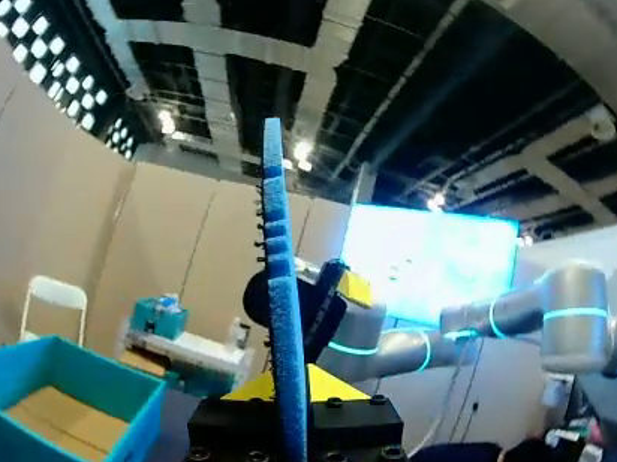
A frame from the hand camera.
the insole located at x=280, y=371 vs the spot at x=420, y=383 nearer camera - The insole located at x=280, y=371
the spot at x=472, y=431 z distance from camera - 1.90 metres
proximity winner the spot at x=418, y=160 vs the spot at x=143, y=443 - The spot at x=143, y=443
measured distance the spot at x=472, y=431 to the insole located at x=280, y=371 - 2.74 metres
depth of the spot at x=154, y=24 - 3.78 metres
the spot at x=243, y=420 depth (from camera) - 0.08 metres
Distance (the spot at x=154, y=24, the spot at x=420, y=383) - 5.72 metres
